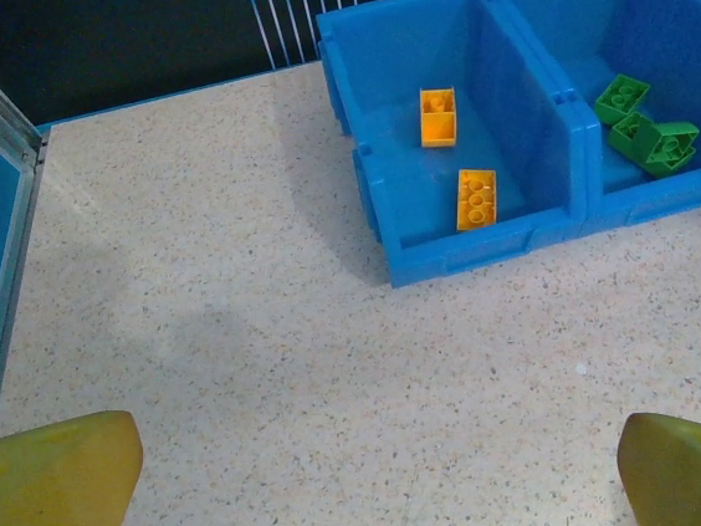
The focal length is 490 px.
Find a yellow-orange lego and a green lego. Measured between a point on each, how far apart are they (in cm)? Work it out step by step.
Yellow-orange lego: at (475, 184), depth ~ 42.4 cm
Green lego: at (627, 91), depth ~ 46.2 cm
Gap in the image plane ~ 18.3 cm
Depth gap = 46.2 - 42.4 = 3.8 cm
Distance = sqrt(gap in the image plane**2 + depth gap**2) = sqrt(18.3**2 + 3.8**2) = 18.7 cm
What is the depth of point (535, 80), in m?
0.355
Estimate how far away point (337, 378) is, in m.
0.371
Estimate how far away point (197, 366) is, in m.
0.389
